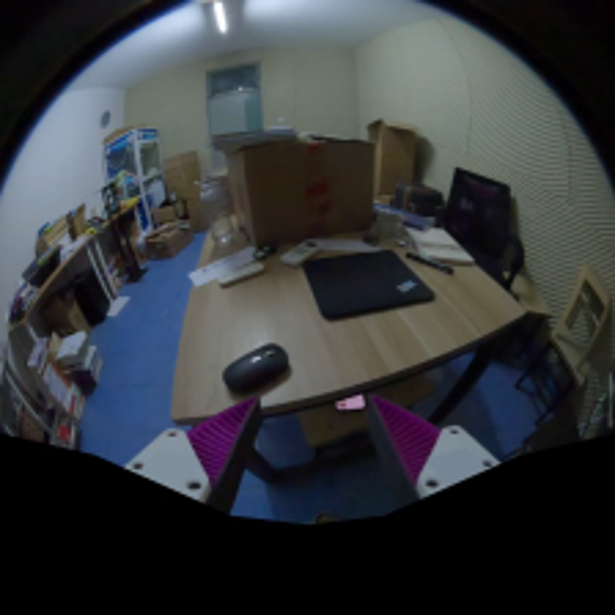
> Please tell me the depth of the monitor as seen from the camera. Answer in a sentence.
It's about 119.4 centimeters away.
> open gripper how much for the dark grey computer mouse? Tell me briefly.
Best guess: 5.6 centimeters.
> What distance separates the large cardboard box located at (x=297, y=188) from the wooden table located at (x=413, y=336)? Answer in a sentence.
I get 48.8 centimeters.
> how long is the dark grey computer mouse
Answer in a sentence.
I make the dark grey computer mouse about 10.1 centimeters.
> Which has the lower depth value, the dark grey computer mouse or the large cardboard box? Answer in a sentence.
The dark grey computer mouse is nearer the lens.
